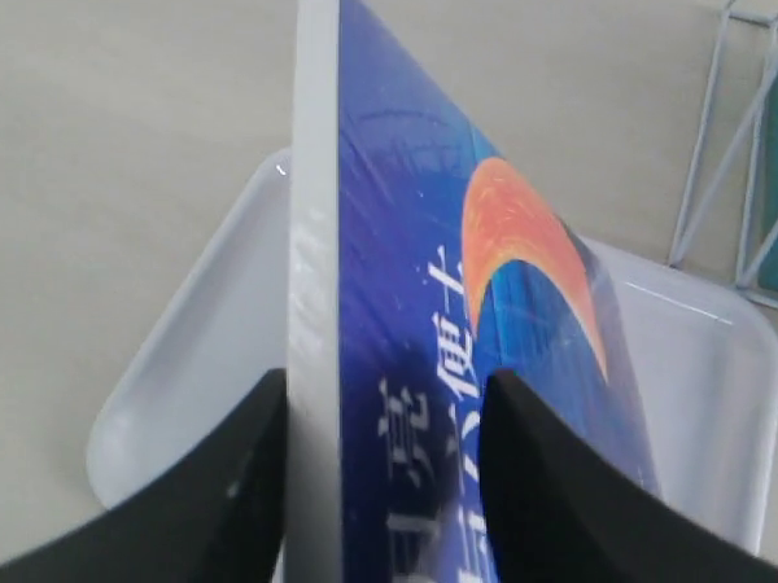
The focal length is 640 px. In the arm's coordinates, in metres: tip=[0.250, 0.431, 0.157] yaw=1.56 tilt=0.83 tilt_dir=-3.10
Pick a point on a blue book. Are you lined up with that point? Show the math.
Blue book: pixel (438, 275)
Going straight down, the gripper lands at: (394, 415)
Gap right in the image ≈ 0.009 m
Gap up in the image ≈ 0.029 m
Image right, in the arm's axes = (cos(yaw), sin(yaw)) = (cos(1.56), sin(1.56)) = (0.011, 1.000)
Image up, in the arm's axes = (-sin(yaw), cos(yaw)) = (-1.000, 0.011)
Move = gap right * image right + gap up * image up = 0.009 * (0.011, 1.000) + 0.029 * (-1.000, 0.011) = (-0.029, 0.009) m
Goal = tip + move = (0.250, 0.431) + (-0.029, 0.009) = (0.221, 0.440) m
Distance to move = sqrt((-0.029)^2 + 0.009^2) = 0.030 m
Lined up (within 0.02 m)? 0.030 >= 0.02, so no
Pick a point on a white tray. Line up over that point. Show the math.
White tray: pixel (708, 362)
Going straight down, the gripper lands at: (394, 415)
Gap right in the image ≈ 0.135 m
Gap up in the image ≈ 0.060 m
Image right, in the arm's axes = (cos(yaw), sin(yaw)) = (cos(1.56), sin(1.56)) = (0.011, 1.000)
Image up, in the arm's axes = (-sin(yaw), cos(yaw)) = (-1.000, 0.011)
Move = gap right * image right + gap up * image up = 0.135 * (0.011, 1.000) + 0.060 * (-1.000, 0.011) = (-0.059, 0.136) m
Goal = tip + move = (0.250, 0.431) + (-0.059, 0.136) = (0.191, 0.567) m
Distance to move = sqrt((-0.059)^2 + 0.136^2) = 0.148 m
Already lined up (within 0.02 m)? 0.148 >= 0.02, so no
